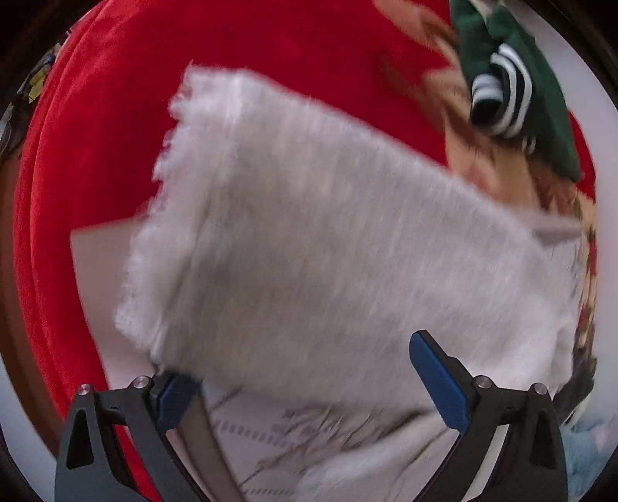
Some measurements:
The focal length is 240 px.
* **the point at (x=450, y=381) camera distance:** 69mm.
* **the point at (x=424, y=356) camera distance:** 92mm.
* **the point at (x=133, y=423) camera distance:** 43mm.
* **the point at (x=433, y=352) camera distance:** 86mm.
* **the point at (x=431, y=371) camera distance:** 83mm.
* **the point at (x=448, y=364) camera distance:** 77mm.
